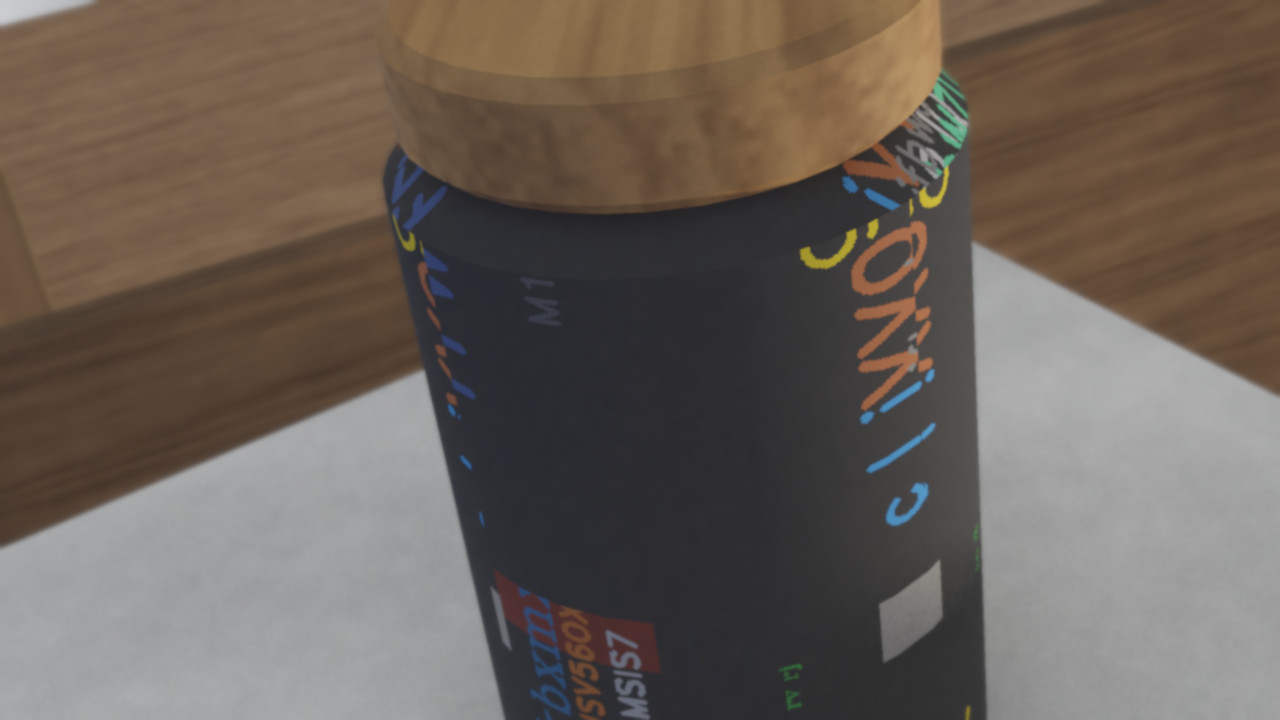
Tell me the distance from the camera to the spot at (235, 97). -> 152.6 in
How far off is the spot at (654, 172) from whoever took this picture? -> 6.8 in
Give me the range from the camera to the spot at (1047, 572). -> 10.9 in
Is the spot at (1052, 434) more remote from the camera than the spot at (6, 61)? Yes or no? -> no
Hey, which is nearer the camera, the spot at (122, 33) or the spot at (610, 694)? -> the spot at (610, 694)
